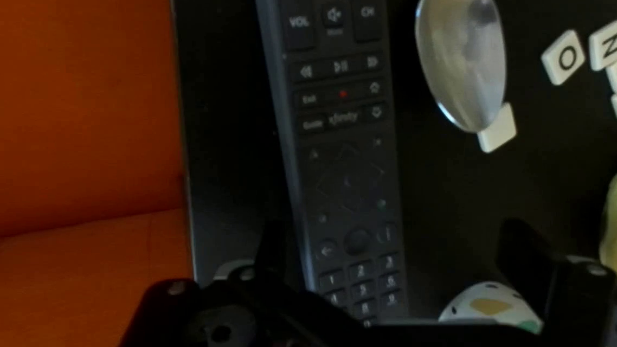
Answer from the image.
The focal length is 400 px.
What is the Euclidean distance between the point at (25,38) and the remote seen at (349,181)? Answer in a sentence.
It's about 0.51 m.
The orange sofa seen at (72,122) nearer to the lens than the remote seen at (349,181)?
no
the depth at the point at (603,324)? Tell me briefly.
0.08 m, roughly.
